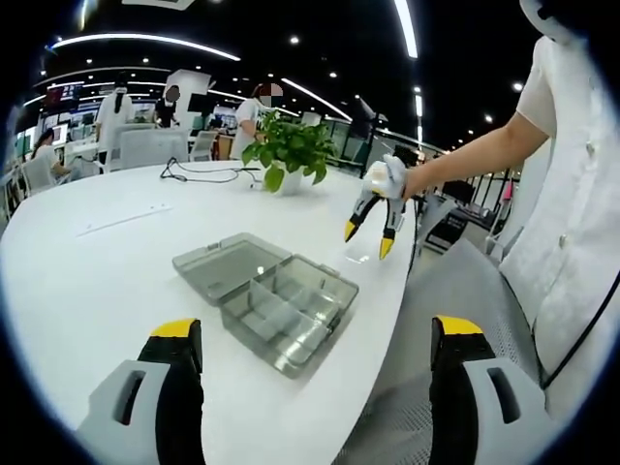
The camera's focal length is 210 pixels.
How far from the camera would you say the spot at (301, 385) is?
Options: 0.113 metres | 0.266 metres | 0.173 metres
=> 0.173 metres
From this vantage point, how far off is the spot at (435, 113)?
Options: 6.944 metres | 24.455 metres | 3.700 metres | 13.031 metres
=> 3.700 metres
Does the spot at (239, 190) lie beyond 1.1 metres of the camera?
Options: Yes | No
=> No
